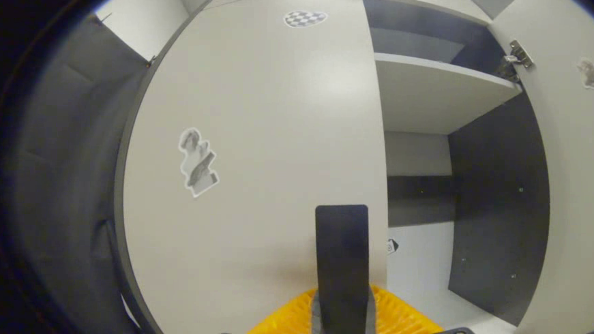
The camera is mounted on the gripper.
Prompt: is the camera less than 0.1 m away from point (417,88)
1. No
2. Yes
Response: 1. No

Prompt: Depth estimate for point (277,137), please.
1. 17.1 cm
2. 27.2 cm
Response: 1. 17.1 cm

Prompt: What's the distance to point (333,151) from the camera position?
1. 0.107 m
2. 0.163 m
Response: 2. 0.163 m

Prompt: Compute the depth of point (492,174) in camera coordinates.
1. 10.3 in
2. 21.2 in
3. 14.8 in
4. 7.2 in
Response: 1. 10.3 in

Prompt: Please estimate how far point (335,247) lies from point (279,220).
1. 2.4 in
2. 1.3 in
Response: 1. 2.4 in

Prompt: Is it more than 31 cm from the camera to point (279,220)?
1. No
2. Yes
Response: 1. No

